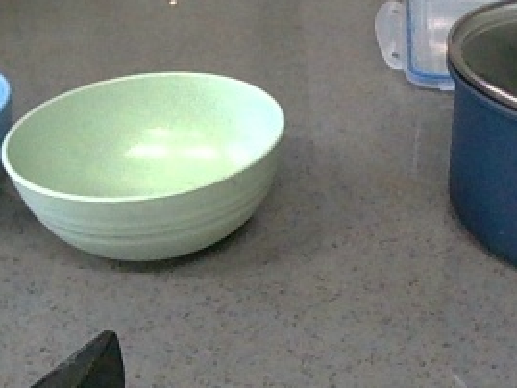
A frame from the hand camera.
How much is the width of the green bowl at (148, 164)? about 12.1 cm
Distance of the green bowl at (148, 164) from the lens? about 41.7 cm
